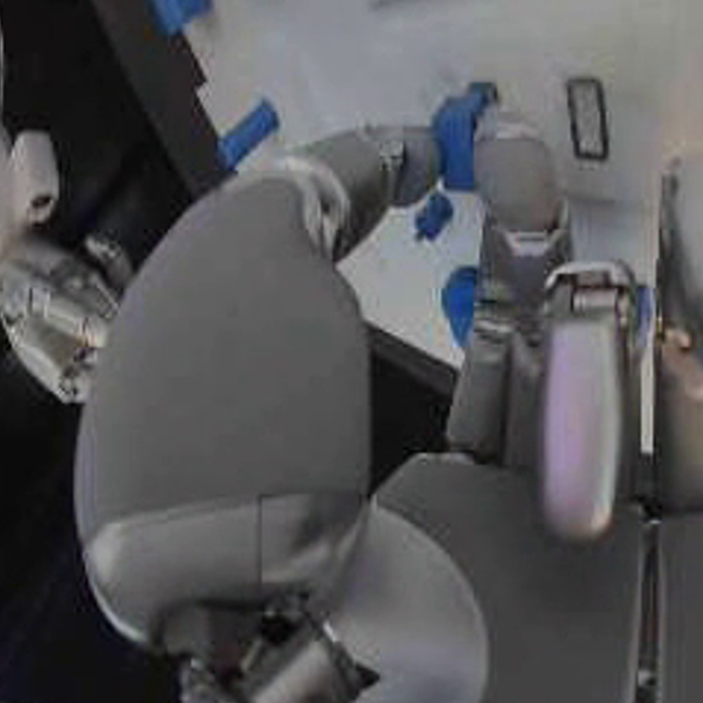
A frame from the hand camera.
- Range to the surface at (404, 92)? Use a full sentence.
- The distance between the camera and the surface at (404, 92) comes out to 14.2 centimeters.
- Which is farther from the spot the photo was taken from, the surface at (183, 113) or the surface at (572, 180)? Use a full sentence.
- Checking the surface at (183, 113) against the surface at (572, 180), the farther from the camera turns out to be the surface at (183, 113).
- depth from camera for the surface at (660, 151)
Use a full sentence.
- From the viewpoint of this photo, the surface at (660, 151) is 8.2 centimeters away.
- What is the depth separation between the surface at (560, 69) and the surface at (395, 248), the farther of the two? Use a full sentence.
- The surface at (395, 248) is farther from the camera than the surface at (560, 69) by 15.3 centimeters.
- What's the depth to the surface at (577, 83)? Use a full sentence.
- Looking through the camera, the surface at (577, 83) is about 8.7 centimeters away.
